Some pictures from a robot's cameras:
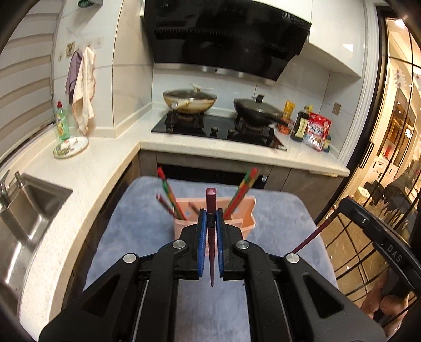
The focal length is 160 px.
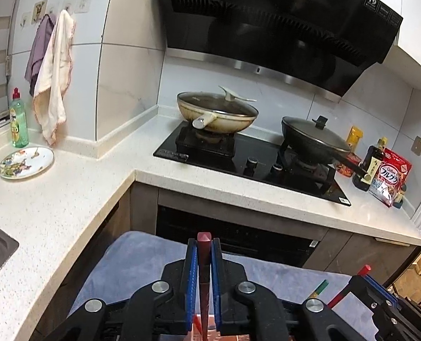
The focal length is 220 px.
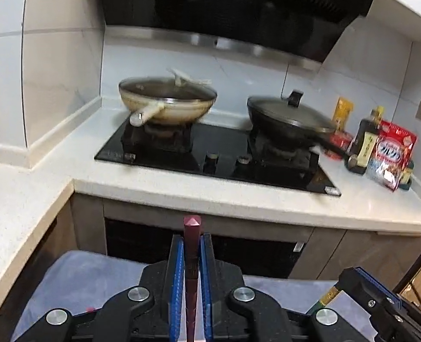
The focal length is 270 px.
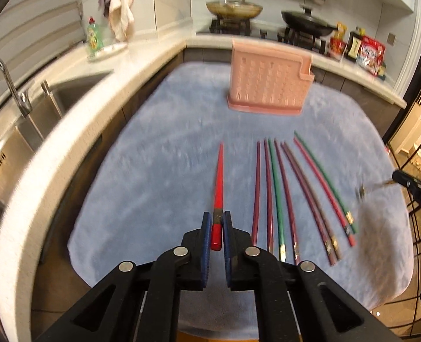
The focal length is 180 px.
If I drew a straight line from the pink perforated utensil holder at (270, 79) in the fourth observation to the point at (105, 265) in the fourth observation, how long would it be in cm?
My estimate is 42.7 centimeters.

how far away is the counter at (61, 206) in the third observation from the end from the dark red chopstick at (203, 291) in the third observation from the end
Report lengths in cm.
44.9 centimeters

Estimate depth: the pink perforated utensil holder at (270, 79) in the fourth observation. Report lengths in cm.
Around 31.1 centimeters.

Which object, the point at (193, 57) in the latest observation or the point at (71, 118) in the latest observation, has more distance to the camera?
The point at (193, 57) in the latest observation is further away.

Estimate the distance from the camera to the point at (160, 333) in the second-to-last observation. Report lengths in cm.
The camera is 6.4 centimeters from the point at (160, 333) in the second-to-last observation.

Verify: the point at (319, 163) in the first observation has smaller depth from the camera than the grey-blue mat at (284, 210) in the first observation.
No.

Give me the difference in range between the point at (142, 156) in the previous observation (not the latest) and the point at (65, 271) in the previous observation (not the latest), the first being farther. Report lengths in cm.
33.2 centimeters, approximately.

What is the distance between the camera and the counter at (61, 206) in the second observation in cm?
It's roughly 41.5 centimeters from the lens.

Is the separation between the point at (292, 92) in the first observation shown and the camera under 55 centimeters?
No.

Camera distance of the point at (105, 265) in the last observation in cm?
Its depth is about 19.0 centimeters.

